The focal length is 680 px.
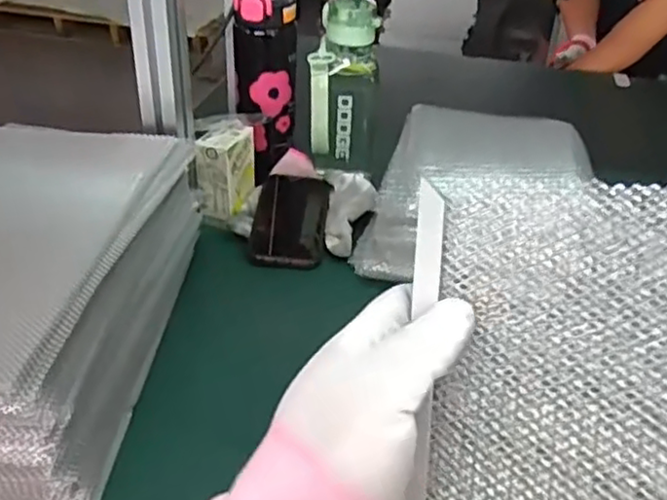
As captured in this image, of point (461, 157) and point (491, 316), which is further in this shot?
point (461, 157)

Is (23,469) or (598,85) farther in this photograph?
(598,85)

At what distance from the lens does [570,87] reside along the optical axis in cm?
127.7

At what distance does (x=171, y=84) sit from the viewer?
0.688 metres

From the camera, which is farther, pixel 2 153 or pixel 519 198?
pixel 2 153

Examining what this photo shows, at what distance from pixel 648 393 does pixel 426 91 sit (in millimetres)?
1245

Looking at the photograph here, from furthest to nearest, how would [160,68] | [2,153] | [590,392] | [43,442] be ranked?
[160,68] > [2,153] > [43,442] > [590,392]

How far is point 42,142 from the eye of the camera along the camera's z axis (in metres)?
0.635

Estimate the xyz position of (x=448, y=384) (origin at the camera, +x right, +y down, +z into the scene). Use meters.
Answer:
(0.048, 0.056, 0.279)

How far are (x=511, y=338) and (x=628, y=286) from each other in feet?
0.166

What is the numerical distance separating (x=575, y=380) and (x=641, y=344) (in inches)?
1.13

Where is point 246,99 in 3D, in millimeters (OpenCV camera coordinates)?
(-104, -180, 813)

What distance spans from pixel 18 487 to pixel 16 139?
0.326m

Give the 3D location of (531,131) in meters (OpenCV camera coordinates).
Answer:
(0.230, -0.138, 0.784)

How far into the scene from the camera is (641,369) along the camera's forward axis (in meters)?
0.260

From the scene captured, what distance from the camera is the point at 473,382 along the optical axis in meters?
0.281

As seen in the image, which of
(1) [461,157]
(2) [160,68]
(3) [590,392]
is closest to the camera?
(3) [590,392]

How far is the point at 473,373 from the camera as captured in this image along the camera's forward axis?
28.1cm

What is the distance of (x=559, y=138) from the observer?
78.6cm

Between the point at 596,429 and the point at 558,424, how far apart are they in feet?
0.047

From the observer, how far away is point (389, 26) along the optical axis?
2709 millimetres

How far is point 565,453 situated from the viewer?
267 millimetres

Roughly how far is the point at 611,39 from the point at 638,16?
64 millimetres
